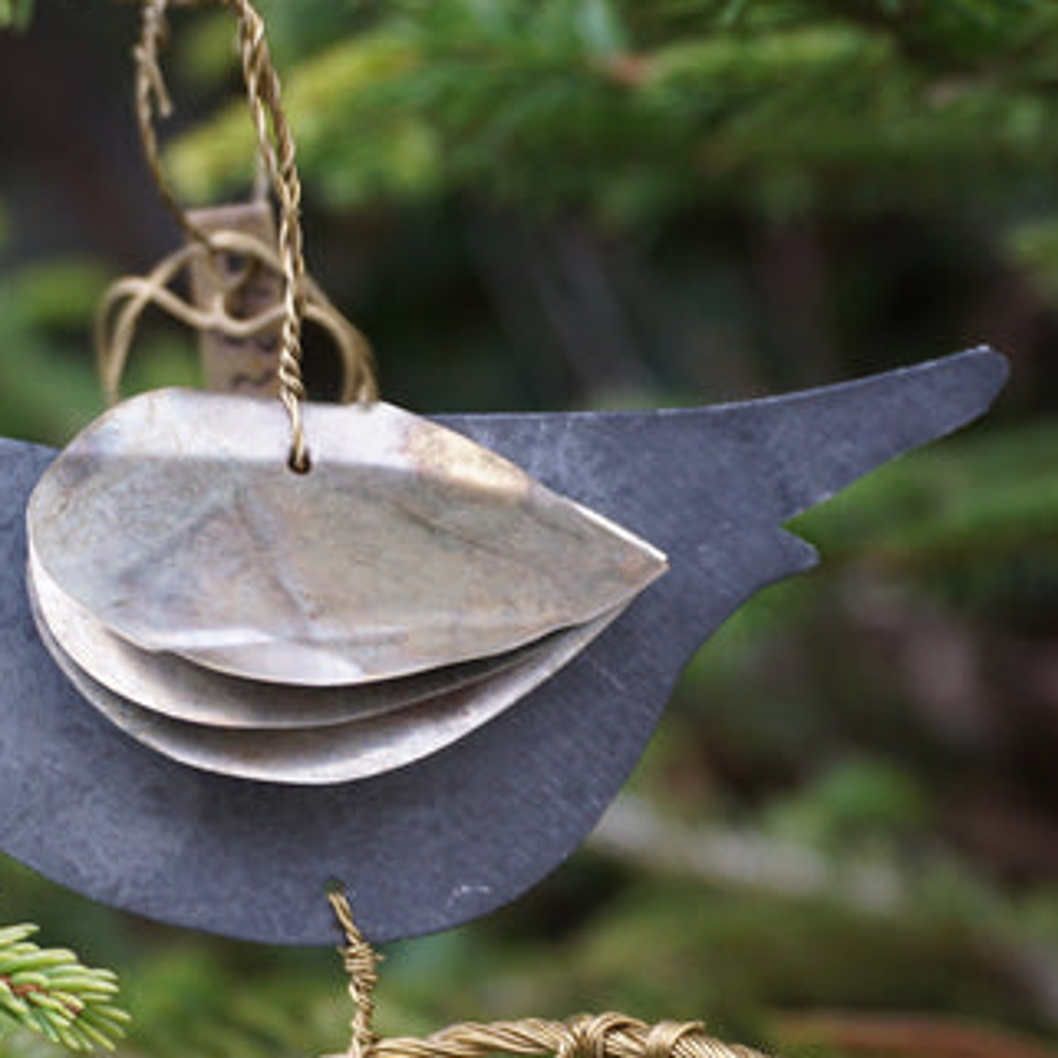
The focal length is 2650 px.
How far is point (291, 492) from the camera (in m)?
0.276
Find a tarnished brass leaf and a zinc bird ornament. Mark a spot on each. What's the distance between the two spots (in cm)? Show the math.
Tarnished brass leaf: pixel (318, 542), depth ~ 27.2 cm
Zinc bird ornament: pixel (301, 802), depth ~ 27.6 cm
Offset across the image ~ 2.7 cm
Depth offset = 27.6 - 27.2 = 0.4 cm
Total distance = sqrt(offset across the image**2 + depth offset**2) = sqrt(2.7**2 + 0.4**2) = 2.7 cm
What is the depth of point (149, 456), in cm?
27.6
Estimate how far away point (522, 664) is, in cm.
27.3
